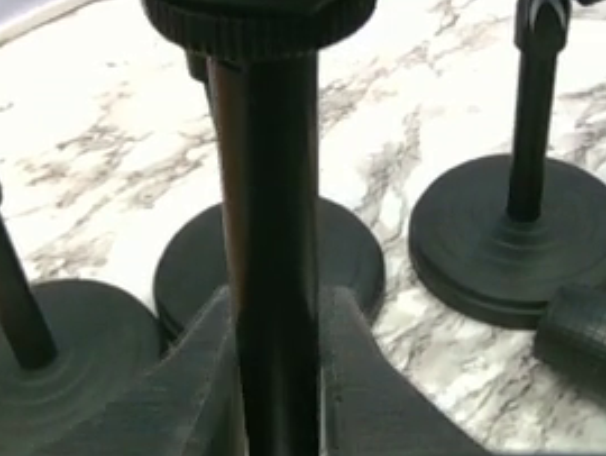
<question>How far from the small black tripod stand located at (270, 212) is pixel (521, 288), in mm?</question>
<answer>326 mm.</answer>
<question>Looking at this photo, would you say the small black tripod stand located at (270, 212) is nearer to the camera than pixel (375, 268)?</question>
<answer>Yep.</answer>
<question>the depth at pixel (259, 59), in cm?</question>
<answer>7.9 cm.</answer>
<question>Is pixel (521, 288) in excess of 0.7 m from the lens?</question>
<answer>Nope.</answer>
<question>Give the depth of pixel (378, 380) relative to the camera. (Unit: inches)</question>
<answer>4.1 in.</answer>
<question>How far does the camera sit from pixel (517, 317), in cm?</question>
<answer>39.8 cm.</answer>
